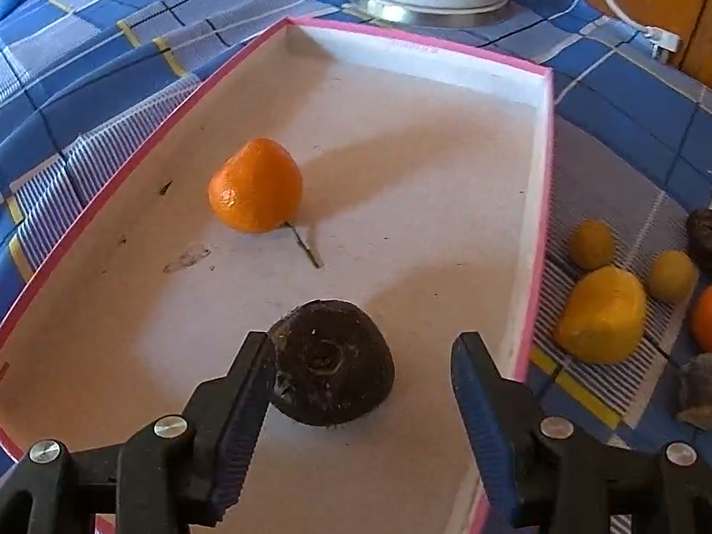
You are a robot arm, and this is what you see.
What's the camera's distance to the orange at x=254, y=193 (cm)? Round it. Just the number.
18

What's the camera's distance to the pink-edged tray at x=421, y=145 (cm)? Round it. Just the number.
24

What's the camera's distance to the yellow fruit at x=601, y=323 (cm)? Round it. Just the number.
15

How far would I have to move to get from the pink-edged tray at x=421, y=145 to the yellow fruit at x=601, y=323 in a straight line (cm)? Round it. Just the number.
14

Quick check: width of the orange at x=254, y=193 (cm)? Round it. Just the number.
4

